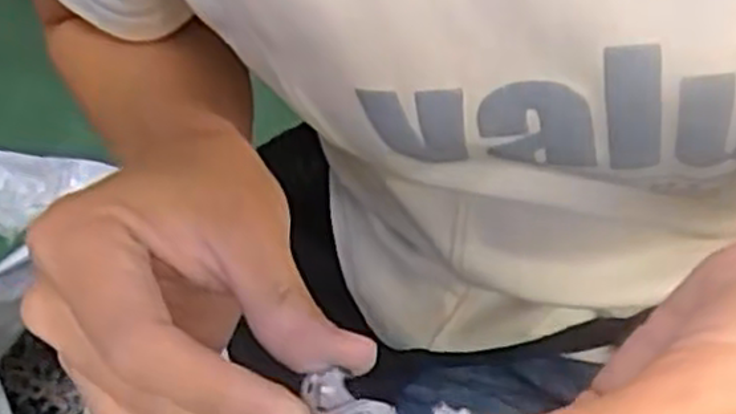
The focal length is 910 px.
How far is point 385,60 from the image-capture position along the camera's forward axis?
266mm

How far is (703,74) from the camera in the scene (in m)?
0.248

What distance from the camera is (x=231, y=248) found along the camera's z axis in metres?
0.229

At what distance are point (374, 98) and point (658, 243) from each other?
17.1cm

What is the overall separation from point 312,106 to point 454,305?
194mm

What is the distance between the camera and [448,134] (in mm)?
281

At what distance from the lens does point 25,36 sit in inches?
50.33

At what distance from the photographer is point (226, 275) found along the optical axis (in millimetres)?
227

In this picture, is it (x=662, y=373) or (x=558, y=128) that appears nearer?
(x=662, y=373)

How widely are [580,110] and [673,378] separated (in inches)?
3.85

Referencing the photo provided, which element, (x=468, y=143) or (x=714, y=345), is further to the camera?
(x=468, y=143)

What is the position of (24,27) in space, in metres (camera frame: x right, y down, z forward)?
(-0.464, -0.240, 1.282)

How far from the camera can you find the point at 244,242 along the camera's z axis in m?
0.230

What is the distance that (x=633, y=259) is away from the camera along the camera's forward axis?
0.395m

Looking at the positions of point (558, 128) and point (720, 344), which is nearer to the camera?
point (720, 344)

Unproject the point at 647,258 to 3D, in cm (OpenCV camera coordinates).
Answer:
(12.2, 2.3, 39.2)

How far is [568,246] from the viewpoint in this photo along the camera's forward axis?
39.9 cm

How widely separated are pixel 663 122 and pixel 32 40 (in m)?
1.166

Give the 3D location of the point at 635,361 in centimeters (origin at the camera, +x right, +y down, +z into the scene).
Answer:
(7.0, 4.0, 23.2)

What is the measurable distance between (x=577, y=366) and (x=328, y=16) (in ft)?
0.924

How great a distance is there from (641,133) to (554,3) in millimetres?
50
